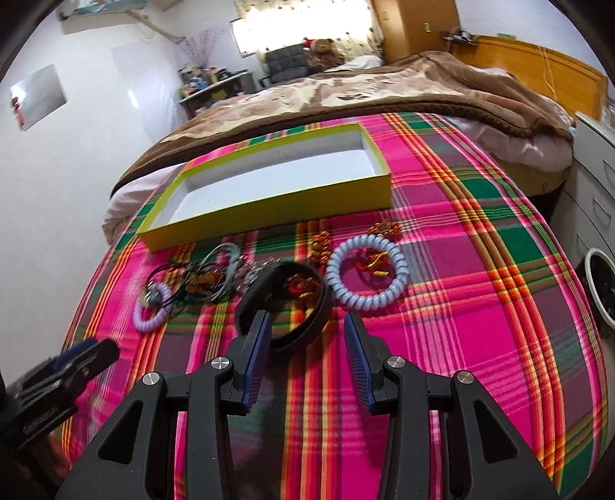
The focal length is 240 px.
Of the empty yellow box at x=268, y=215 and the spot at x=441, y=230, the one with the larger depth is the empty yellow box at x=268, y=215.
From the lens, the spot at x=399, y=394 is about 2.4 inches away.
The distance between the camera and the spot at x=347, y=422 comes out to 3.9 inches.
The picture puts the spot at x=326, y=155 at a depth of 11.4 inches.
